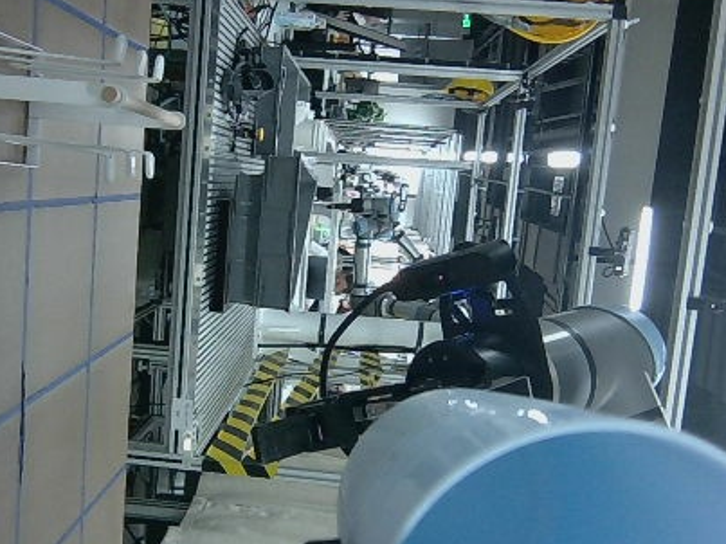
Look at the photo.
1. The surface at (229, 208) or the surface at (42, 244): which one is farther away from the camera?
the surface at (229, 208)
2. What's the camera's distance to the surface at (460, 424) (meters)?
0.164 m
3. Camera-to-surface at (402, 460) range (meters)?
0.161 m
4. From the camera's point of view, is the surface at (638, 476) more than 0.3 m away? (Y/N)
N
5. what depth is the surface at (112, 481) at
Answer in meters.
1.382 m
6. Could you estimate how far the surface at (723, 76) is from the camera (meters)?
1.337 m
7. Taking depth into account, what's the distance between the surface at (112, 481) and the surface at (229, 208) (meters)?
0.965 m
